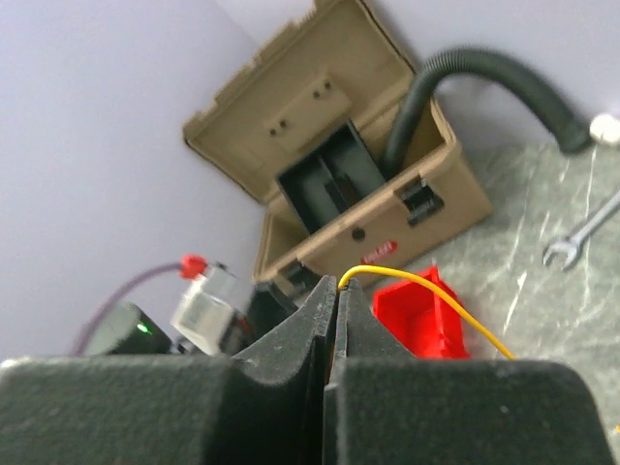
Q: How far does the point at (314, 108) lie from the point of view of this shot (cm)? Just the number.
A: 83.3
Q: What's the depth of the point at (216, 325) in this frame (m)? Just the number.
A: 0.349
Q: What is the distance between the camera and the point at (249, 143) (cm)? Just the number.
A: 89.2
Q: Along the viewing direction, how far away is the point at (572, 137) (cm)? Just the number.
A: 62.9
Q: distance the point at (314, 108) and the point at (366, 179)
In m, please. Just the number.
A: 0.173
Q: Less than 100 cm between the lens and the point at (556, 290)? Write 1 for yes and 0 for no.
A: 1
